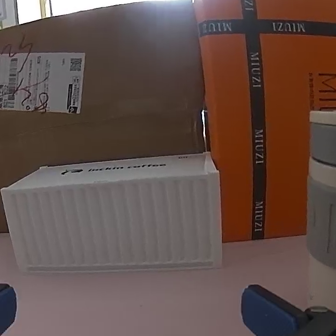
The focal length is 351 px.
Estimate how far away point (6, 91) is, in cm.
42.0
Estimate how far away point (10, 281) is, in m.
0.35
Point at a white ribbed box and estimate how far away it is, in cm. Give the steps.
Pixel: (115, 215)
Endpoints: (8, 225), (220, 209)
Size in the image = √((220 − 8)² + (225 − 209)²) = 213 px
True size ≈ 21.1 cm
Depth = focal length × true size ÷ size in the image = 351 × 21.1 ÷ 213 = 34.8 cm
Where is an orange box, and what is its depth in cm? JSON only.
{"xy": [295, 105], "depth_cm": 31.6}
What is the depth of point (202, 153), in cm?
39.5
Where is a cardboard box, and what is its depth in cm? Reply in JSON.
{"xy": [57, 110], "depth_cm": 41.6}
